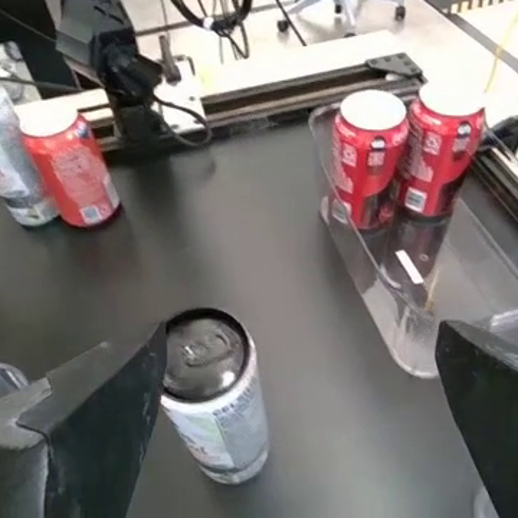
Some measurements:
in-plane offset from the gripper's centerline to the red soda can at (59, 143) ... left by 7.8 inches; up by 0.3 inches
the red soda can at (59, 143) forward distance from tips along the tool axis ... 13.8 inches
